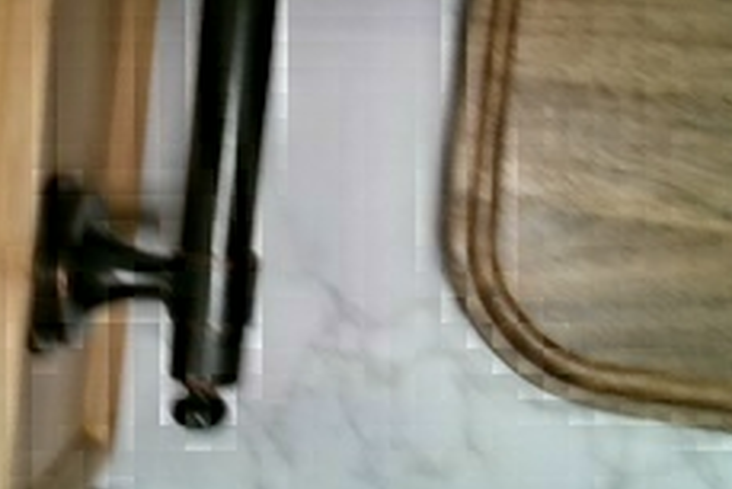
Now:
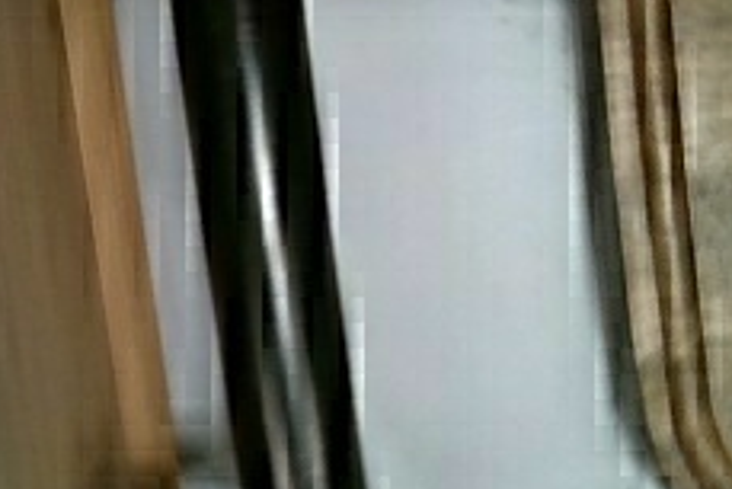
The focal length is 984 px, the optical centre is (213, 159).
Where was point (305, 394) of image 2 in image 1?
[233, 97]
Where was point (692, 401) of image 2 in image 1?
[483, 229]
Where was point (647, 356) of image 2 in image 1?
[459, 190]
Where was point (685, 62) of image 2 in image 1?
[527, 3]
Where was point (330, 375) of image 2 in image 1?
[250, 91]
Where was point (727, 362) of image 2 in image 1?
[511, 207]
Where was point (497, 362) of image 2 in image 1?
[365, 189]
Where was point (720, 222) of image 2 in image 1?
[526, 112]
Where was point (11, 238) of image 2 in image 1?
out of view
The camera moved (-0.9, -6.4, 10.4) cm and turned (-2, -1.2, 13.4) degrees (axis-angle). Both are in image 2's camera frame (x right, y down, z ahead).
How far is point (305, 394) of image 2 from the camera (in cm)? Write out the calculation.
In image 1: (233, 97)
Lens distortion: small
Corrected for the turn = (233, 97) rotated by (2, 1.2, -13.4) degrees = (235, 57)
Parallax in y = 57 - 394 = -337 px
Pixels from centre = 57 - 159 = -102 px
Depth = (focal length · move down - pixels from centre · move ahead) / parallax = (984 · (-6.4) - (-102) · 10.4) / (-337) = (-6297.6 - (-1060.8)) / (-337) = -5236.8 / (-337) = 15.5 cm
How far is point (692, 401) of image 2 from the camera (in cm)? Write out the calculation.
In image 1: (483, 229)
Lens distortion: small
Corrected for the turn = (483, 229) rotated by (2, 1.2, -13.4) degrees = (510, 128)
Parallax in y = 128 - 401 = -273 px
Pixels from centre = 128 - 159 = -31 px
Depth = (focal length · move down - pixels from centre · move ahead) / parallax = (984 · (-6.4) - (-31) · 10.4) / (-273) = (-6297.6 - (-322.4)) / (-273) = -5975.2 / (-273) = 21.9 cm
